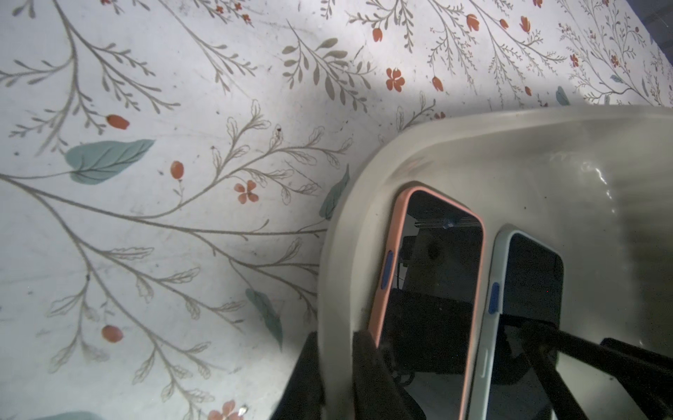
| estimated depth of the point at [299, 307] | 5 inches. |
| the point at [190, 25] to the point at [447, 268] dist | 8 inches. |
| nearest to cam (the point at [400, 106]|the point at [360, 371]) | The point at [360, 371]. |
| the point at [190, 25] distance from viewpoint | 5 inches. |
